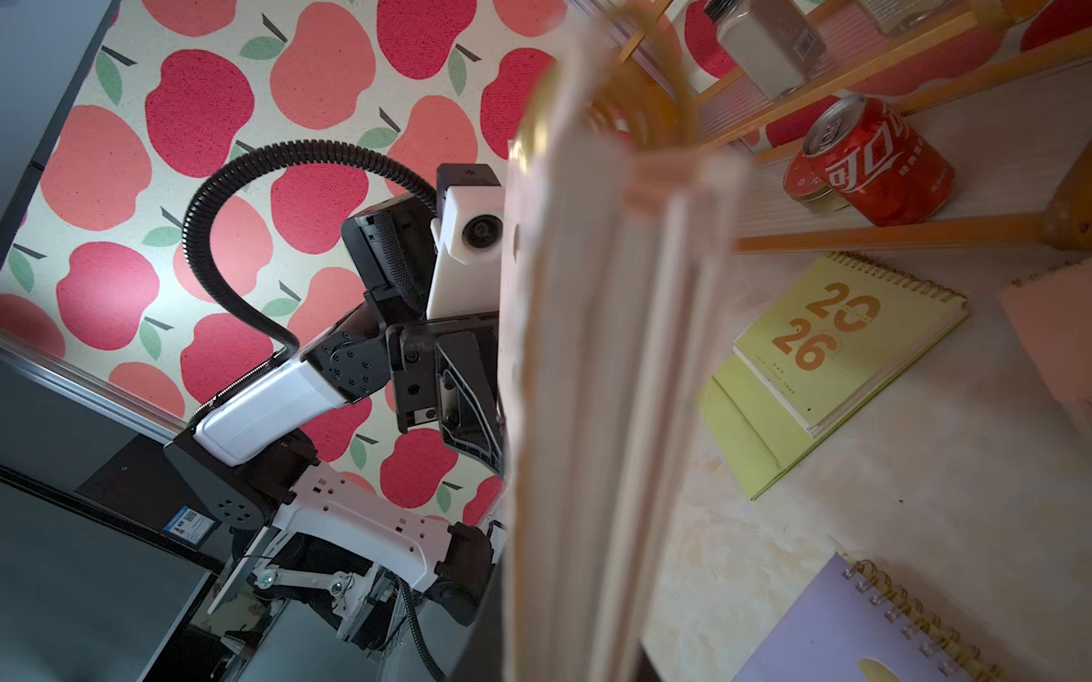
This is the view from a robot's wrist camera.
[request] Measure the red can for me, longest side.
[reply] 124 millimetres
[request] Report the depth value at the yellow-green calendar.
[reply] 331 millimetres
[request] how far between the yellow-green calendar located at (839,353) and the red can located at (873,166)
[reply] 148 millimetres
